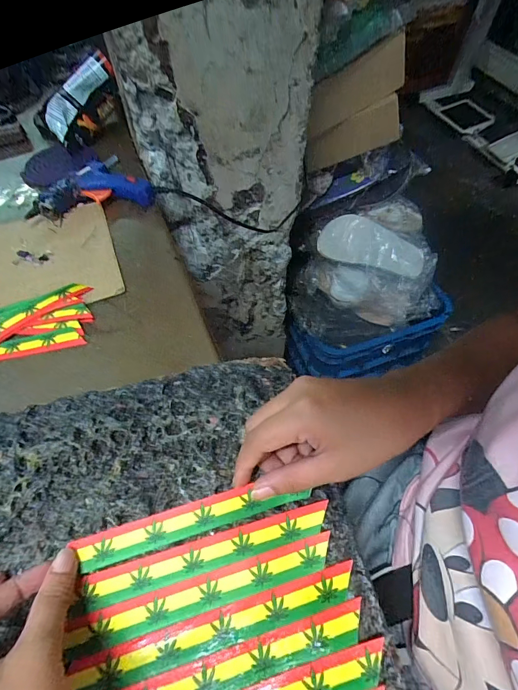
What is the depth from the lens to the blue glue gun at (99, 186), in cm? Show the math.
Opposite edges: (29, 211), (156, 195)
Real size across the line of sight ≈ 15.9 cm
Size in pixels = √((156 - 29)² + (211 - 195)²) = 128 px
Focal length ≈ 350 px
Distance from the camera = focal length × real size / size in pixels = 350 × 15.9 / 128 = 43.5 cm
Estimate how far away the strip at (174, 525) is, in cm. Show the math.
Opposite edges: (80, 565), (309, 490)
Real size across the line of sight ≈ 16.3 cm
Size in pixels = √((309 - 80)² + (565 - 490)²) = 241 px
Distance from the camera = focal length × real size / size in pixels = 350 × 16.3 / 241 = 23.7 cm
